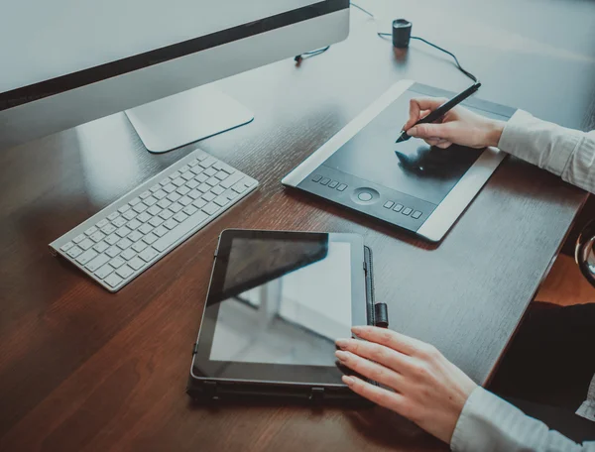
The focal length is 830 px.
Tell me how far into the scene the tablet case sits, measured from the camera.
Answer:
90.8 centimetres
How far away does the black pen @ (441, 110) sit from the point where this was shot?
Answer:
118.4 centimetres
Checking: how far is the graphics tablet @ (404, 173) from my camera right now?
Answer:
113.4 centimetres
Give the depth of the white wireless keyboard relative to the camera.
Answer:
108.2 centimetres
